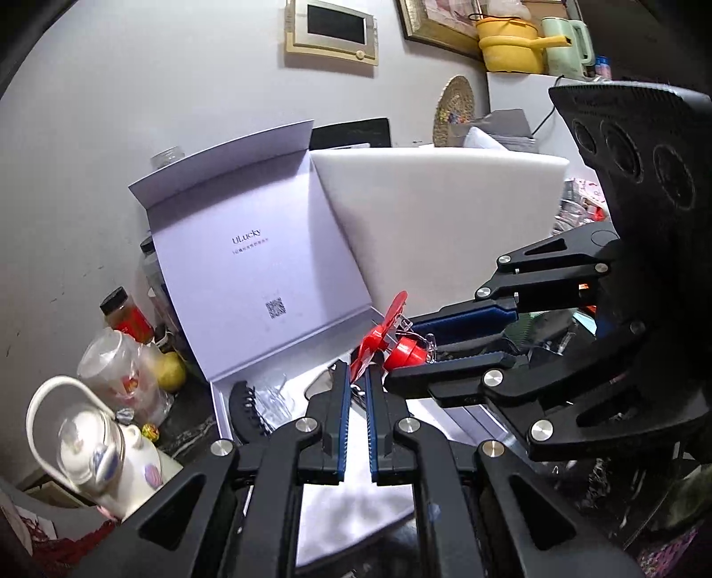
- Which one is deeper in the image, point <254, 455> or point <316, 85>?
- point <316, 85>
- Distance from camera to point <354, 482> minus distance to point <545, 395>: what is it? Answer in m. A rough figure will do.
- 0.15 metres
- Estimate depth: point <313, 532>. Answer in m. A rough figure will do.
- 0.18 metres
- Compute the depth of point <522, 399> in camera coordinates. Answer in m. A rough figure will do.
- 0.07 metres
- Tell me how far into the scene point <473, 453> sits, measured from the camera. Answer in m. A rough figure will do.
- 0.07 metres
